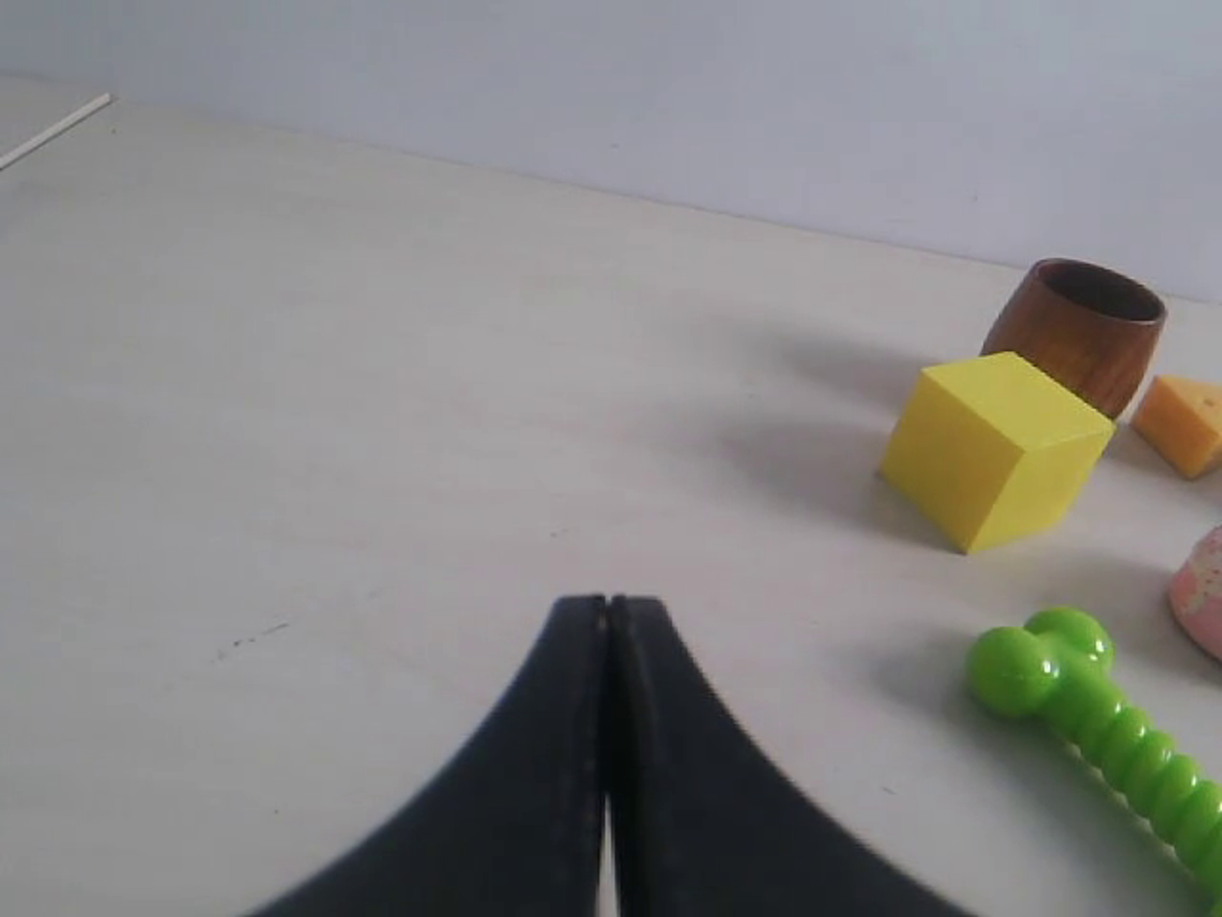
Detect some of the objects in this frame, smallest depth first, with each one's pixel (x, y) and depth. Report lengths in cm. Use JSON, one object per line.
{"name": "green dog bone toy", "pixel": [1054, 667], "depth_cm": 32.1}
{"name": "pink round object", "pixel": [1196, 591], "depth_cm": 38.0}
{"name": "yellow cube", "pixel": [991, 449], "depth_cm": 38.2}
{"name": "brown cup", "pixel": [1093, 329], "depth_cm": 44.6}
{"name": "orange block", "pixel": [1180, 417], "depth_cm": 48.7}

